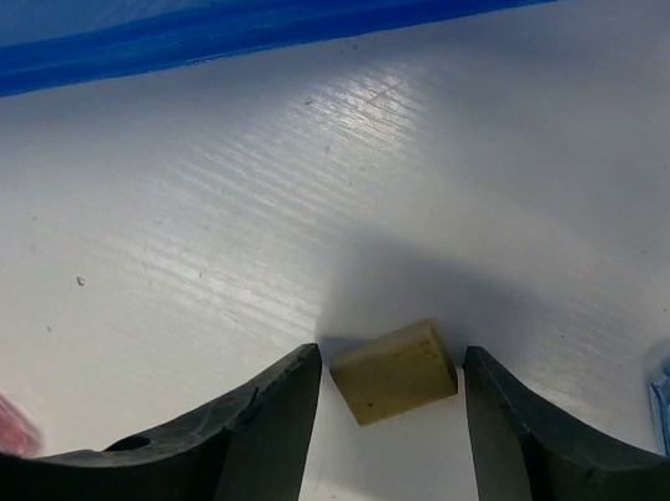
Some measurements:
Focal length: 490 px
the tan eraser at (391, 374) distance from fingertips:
0.008 m
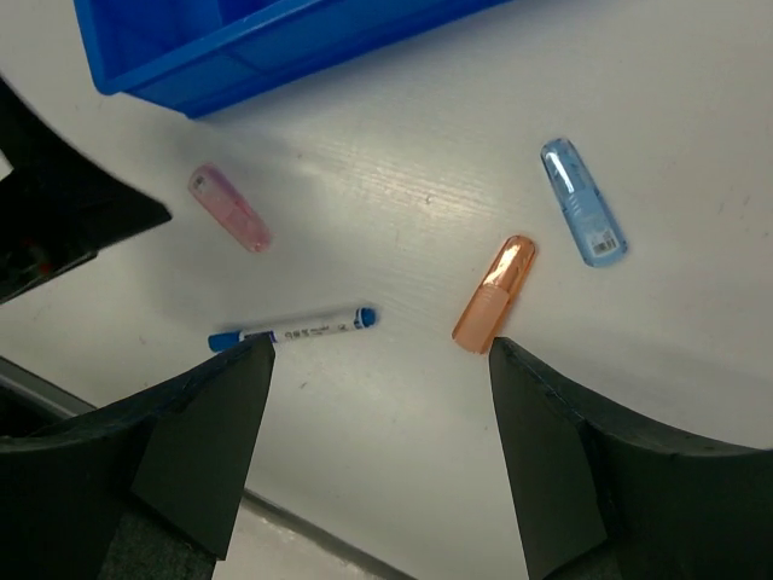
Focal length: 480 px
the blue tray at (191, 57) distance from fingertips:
0.245 m
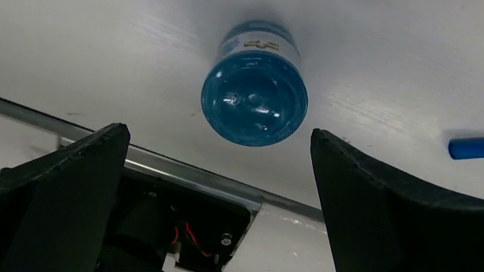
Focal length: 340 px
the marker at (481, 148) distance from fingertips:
0.241 m
